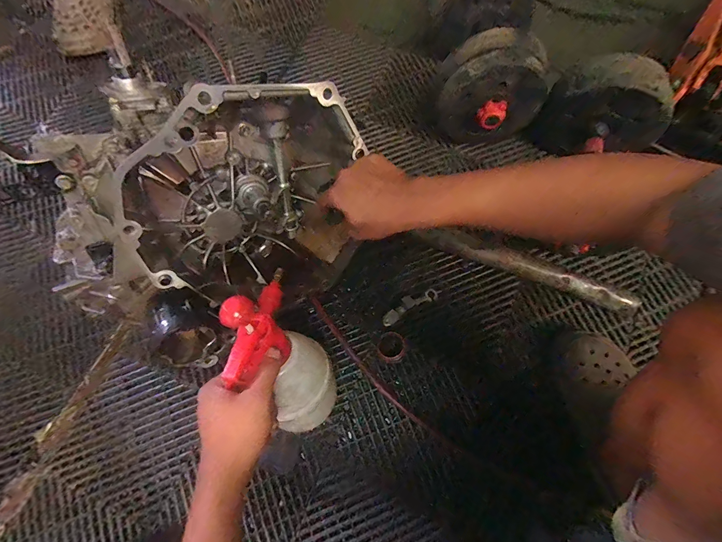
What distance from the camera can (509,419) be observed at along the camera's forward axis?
1.752 ft

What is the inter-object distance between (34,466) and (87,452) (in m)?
0.083

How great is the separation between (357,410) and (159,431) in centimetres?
32.5

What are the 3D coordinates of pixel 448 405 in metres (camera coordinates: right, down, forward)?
(0.143, 0.218, 0.552)

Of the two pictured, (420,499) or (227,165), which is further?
(420,499)

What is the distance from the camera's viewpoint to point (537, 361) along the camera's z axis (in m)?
0.553

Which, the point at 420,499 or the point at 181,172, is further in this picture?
the point at 420,499

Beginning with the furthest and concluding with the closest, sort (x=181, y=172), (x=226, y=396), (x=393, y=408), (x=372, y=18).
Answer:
(x=372, y=18) → (x=393, y=408) → (x=181, y=172) → (x=226, y=396)

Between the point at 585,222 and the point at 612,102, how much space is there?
0.356m

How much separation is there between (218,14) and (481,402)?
95.1 cm

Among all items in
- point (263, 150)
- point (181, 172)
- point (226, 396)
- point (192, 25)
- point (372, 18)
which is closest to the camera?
point (226, 396)

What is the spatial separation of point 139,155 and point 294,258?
29.5 cm

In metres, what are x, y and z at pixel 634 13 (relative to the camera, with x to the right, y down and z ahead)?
(0.628, -0.592, 0.780)

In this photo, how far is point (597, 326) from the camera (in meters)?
0.581

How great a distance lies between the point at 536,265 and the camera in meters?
0.576

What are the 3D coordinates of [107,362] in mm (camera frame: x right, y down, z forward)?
(-437, 159, 586)

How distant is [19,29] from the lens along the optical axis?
761mm

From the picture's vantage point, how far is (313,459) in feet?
1.752

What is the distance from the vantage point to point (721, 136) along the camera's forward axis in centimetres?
56.8

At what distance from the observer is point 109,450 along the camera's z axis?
0.537m

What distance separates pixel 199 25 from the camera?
0.750 meters

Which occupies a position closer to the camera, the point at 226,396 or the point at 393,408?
the point at 226,396

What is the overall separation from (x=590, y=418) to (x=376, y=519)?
0.352 metres
